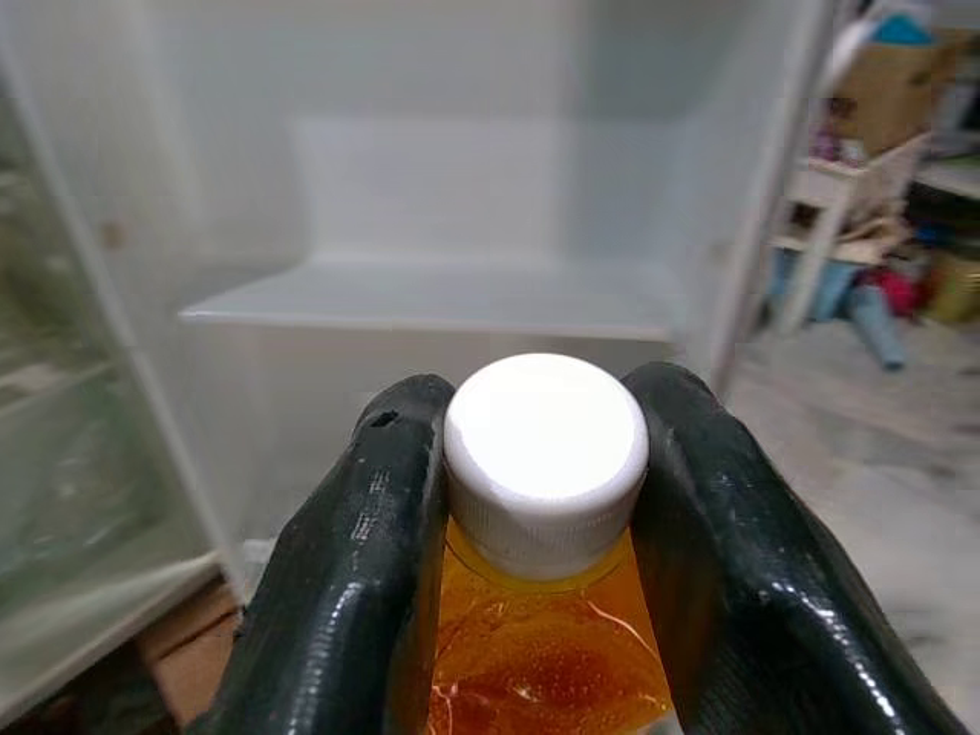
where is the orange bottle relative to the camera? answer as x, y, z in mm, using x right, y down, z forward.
9, 45, 96
